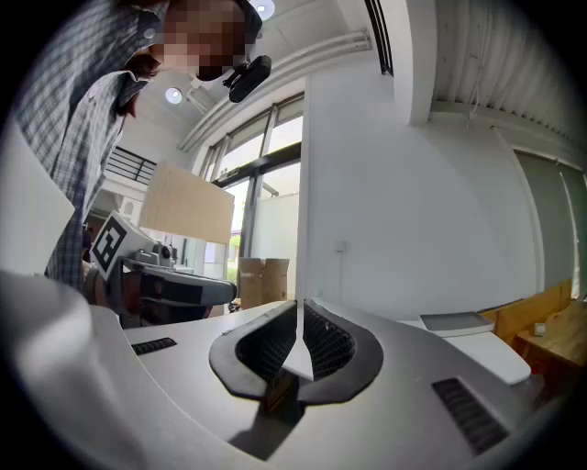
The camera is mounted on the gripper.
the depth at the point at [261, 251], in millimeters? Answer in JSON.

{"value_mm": 1757}

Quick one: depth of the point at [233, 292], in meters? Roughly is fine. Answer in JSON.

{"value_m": 0.13}

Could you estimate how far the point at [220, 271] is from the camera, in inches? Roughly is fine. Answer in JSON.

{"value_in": 58}

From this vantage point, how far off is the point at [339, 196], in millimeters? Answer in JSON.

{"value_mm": 1116}

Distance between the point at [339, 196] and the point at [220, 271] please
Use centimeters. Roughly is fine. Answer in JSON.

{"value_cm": 152}

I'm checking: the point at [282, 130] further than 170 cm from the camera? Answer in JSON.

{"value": true}

